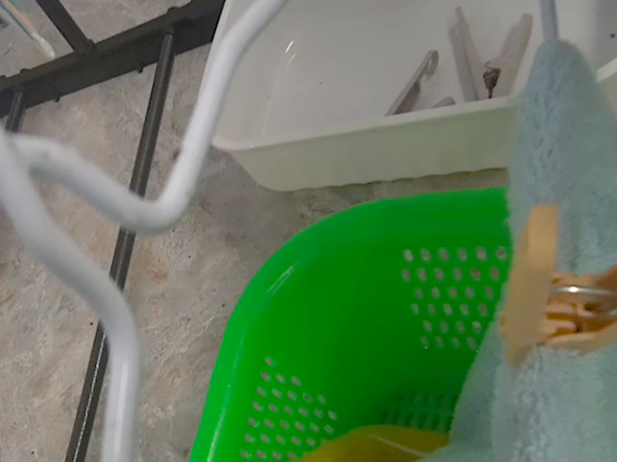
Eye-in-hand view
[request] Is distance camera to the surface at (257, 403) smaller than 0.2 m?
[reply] no
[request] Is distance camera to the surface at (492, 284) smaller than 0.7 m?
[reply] yes
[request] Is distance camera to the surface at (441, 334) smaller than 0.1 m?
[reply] no
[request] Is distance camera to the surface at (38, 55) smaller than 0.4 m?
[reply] no
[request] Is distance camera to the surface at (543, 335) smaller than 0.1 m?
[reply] no
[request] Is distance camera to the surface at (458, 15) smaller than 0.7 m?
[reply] yes
